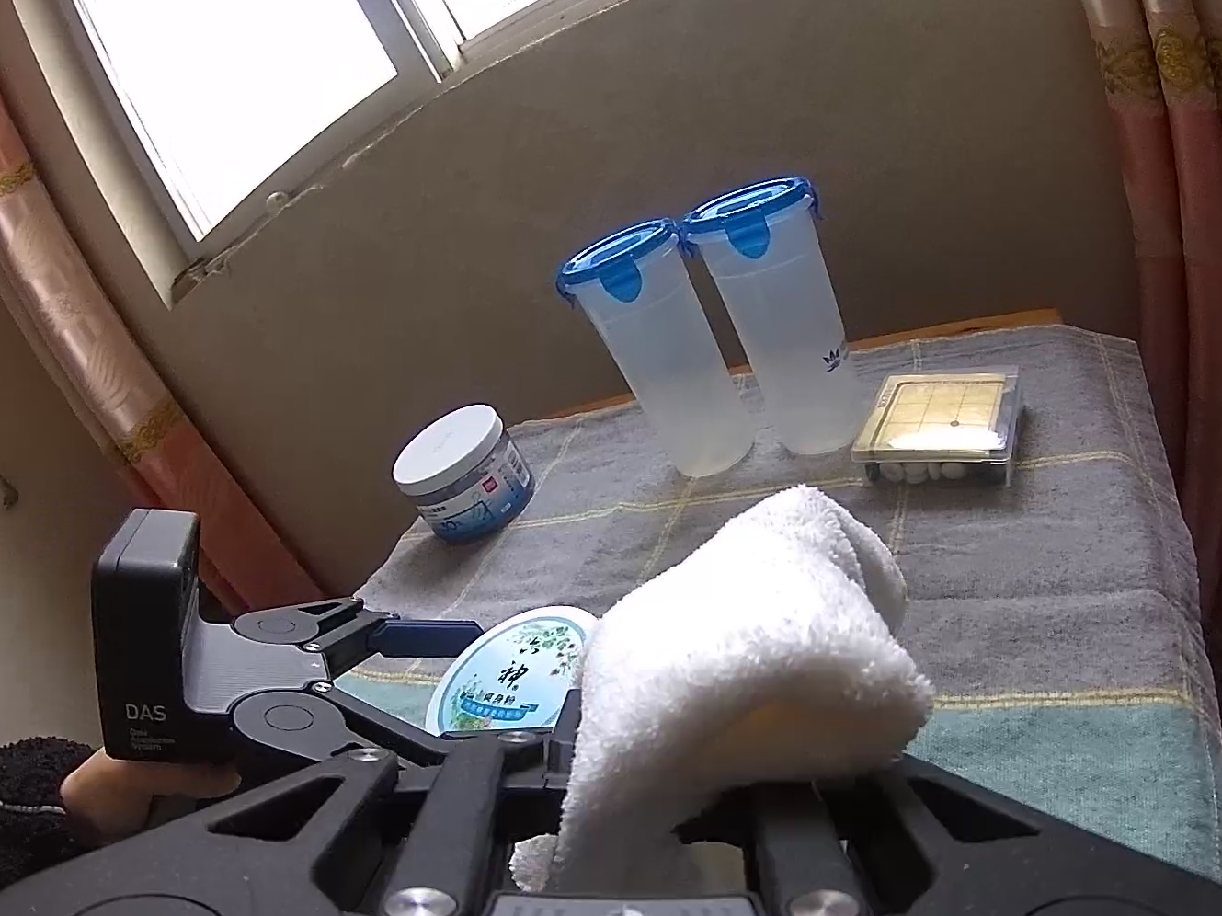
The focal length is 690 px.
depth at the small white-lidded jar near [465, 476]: 51.8 centimetres.
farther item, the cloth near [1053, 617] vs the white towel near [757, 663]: The cloth.
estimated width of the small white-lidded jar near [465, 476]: 9.2 centimetres.
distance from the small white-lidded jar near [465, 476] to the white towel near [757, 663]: 46.7 centimetres.
